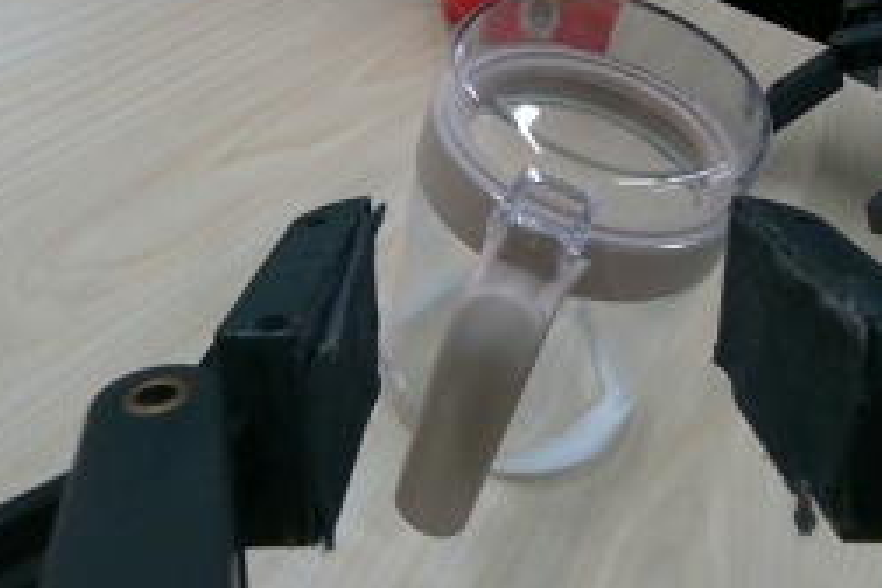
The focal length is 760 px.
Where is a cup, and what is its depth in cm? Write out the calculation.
Pixel: (600, 120)
Opposite edges: (433, 534), (645, 4)
Size in the image = sqrt((645 - 433)^2 + (534 - 4)^2) = 571 px
True size: about 13.9 cm
Depth = focal length * true size / size in the image = 760 * 13.9 / 571 = 18.5 cm
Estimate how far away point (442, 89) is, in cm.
17.3
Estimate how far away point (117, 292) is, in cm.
22.8
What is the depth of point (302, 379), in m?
0.072
